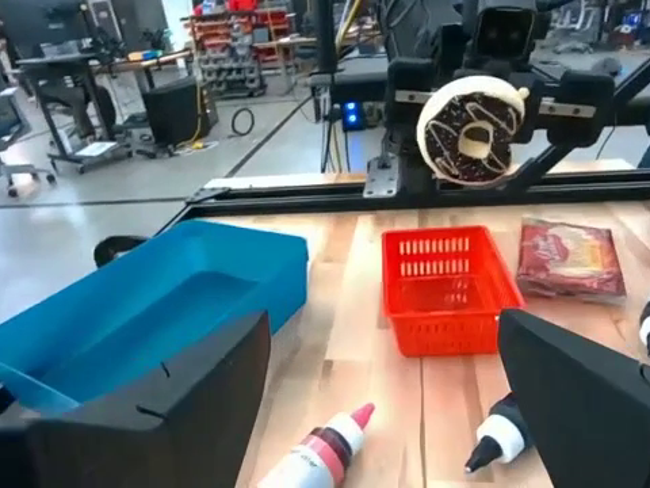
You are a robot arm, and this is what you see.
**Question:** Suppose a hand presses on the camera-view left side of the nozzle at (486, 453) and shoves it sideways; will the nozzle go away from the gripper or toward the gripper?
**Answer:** away from the gripper

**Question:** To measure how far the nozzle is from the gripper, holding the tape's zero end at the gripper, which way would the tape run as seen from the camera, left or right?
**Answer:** right

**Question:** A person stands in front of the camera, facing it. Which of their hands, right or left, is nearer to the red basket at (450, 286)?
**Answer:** left

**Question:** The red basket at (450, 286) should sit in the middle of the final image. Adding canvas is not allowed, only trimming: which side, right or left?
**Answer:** left

